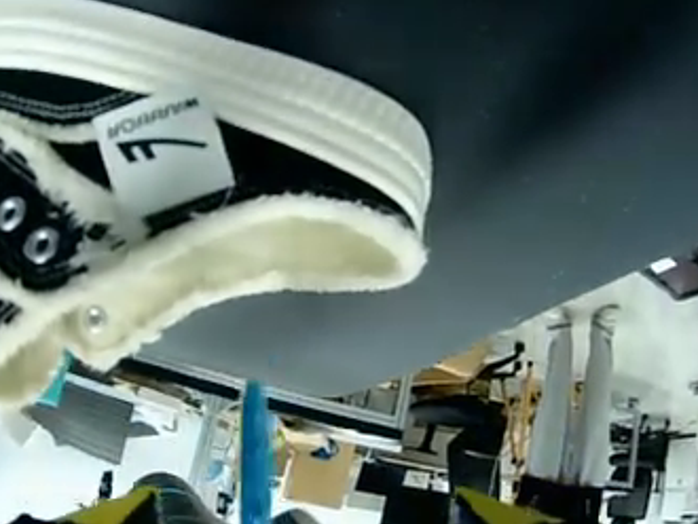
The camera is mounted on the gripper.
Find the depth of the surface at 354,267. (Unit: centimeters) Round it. Roughly 18 centimeters
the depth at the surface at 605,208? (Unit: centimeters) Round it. Roughly 17 centimeters
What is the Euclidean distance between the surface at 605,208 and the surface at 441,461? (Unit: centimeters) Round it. Roughly 296 centimeters
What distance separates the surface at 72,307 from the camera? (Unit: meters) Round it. Roughly 0.10 meters
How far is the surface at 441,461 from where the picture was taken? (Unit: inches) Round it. Roughly 108 inches
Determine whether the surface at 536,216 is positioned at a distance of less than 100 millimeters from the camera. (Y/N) N
